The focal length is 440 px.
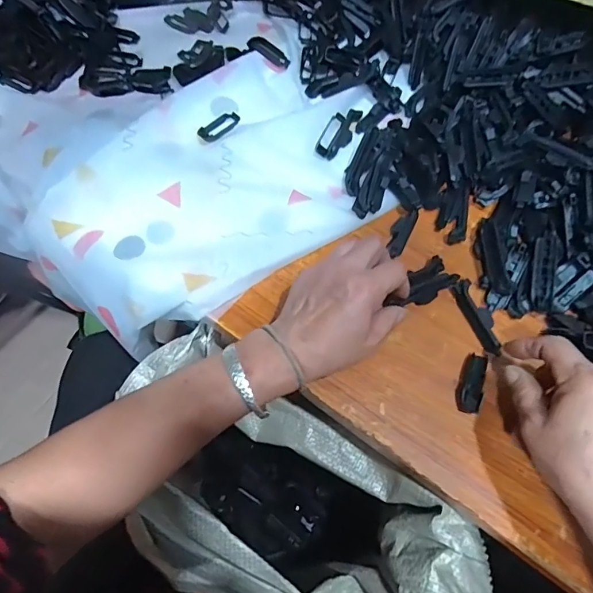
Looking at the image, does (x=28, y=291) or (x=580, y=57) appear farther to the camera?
(x=28, y=291)

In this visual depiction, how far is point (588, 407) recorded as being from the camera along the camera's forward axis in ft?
0.918

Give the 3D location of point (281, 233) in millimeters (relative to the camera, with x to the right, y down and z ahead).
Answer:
(-15, -64, 443)

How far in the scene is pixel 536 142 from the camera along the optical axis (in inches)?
16.60

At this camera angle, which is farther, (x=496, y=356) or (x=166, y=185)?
(x=166, y=185)

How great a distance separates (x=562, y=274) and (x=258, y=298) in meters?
0.287

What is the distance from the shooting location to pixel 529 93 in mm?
441

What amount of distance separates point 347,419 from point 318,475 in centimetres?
31.8

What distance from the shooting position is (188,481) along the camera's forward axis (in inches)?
22.71

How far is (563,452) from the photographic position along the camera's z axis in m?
0.277

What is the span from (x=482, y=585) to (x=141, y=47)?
72.0 cm

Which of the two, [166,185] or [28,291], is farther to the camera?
[28,291]

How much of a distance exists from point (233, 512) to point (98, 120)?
1.781 ft

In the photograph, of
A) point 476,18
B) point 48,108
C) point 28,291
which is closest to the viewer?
point 476,18

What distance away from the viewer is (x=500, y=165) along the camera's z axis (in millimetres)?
425

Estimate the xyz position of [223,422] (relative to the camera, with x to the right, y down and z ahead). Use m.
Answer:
(-0.054, 0.093, 0.327)

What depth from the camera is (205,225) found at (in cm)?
44.6

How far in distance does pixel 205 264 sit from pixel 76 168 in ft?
0.623

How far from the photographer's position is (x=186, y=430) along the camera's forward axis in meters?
0.316

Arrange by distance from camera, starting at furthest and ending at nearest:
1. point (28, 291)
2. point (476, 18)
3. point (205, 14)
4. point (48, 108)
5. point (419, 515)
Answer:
point (28, 291)
point (205, 14)
point (48, 108)
point (476, 18)
point (419, 515)

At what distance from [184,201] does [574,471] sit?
39.8 cm

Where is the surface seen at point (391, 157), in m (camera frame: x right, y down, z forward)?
(0.102, -0.148, 0.471)

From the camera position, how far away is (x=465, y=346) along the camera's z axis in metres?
0.399
